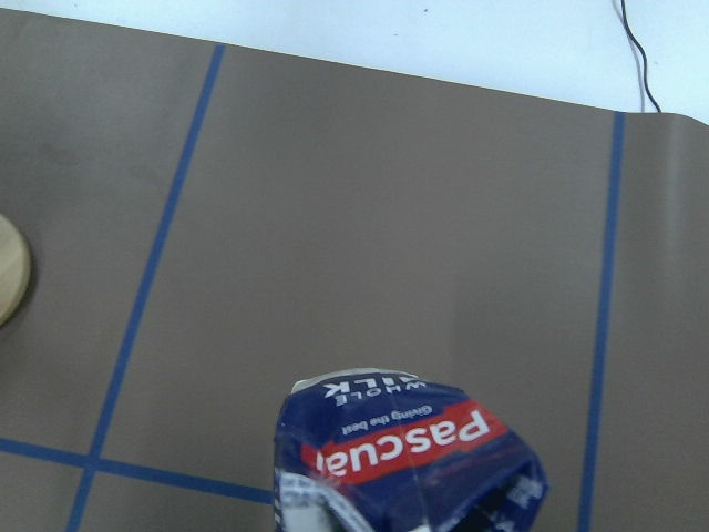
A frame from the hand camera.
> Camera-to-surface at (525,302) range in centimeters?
Around 45.4 cm.
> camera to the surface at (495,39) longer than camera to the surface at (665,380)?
Yes.
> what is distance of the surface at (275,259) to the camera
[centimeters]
Around 45.9 cm.
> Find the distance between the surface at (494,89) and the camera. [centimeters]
Around 50.6 cm.
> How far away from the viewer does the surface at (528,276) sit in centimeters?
Around 46.0 cm.
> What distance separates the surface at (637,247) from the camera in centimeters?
Around 46.8 cm.
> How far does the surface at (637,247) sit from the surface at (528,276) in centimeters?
Around 10.5 cm.
